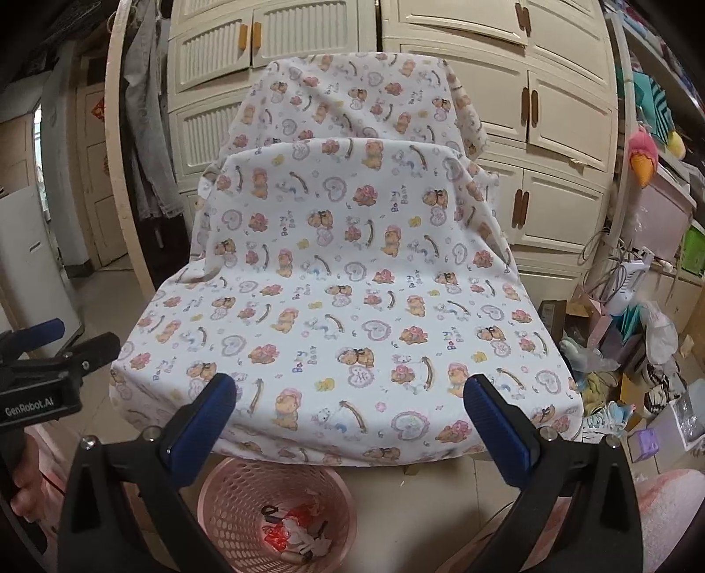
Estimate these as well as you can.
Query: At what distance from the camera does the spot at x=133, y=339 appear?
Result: 281 millimeters
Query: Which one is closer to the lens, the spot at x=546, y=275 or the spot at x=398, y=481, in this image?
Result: the spot at x=398, y=481
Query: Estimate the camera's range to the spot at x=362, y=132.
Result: 459 millimeters
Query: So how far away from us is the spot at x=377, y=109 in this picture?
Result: 439 millimeters
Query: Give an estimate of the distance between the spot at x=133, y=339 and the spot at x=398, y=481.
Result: 581 millimeters
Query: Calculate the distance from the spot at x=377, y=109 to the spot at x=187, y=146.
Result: 504 millimeters
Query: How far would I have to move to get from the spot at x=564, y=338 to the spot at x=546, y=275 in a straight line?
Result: 222 millimeters
